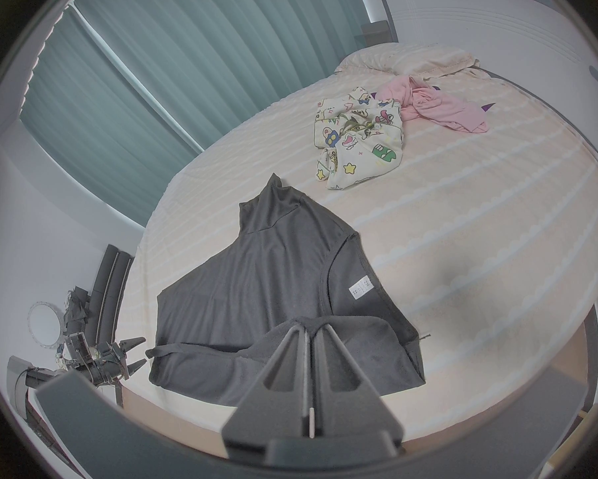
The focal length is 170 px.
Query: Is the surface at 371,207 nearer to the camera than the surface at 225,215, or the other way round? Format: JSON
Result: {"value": "surface at 371,207"}
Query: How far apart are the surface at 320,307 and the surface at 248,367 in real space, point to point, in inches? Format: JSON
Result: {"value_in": 5.7}
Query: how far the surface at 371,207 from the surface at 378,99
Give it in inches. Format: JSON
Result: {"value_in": 12.6}
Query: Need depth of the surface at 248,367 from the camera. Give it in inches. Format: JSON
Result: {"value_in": 8.6}
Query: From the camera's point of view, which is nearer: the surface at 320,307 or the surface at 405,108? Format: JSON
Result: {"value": "surface at 320,307"}
